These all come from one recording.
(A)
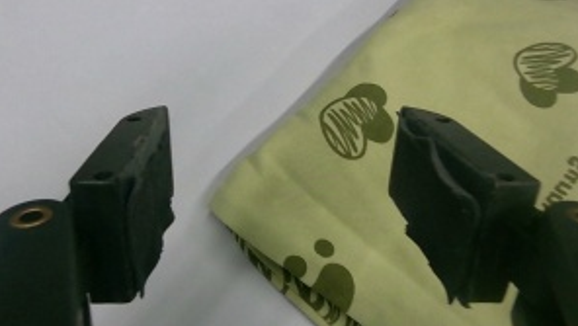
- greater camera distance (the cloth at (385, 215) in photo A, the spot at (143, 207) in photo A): The cloth at (385, 215) in photo A.
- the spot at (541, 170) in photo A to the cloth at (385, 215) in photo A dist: 6.4 centimeters.
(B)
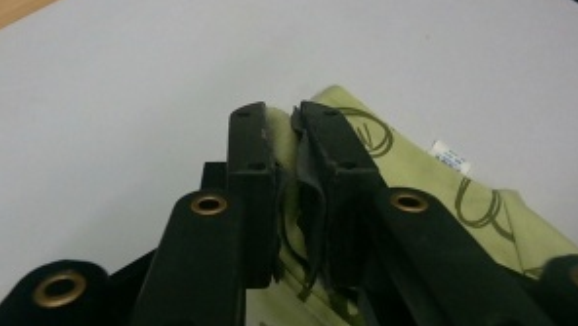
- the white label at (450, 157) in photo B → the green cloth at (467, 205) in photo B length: 4.9 centimeters.
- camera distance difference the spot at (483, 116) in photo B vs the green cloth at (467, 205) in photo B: 6.4 centimeters.
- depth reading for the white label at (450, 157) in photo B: 26.9 centimeters.
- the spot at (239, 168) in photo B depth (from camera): 8.5 centimeters.
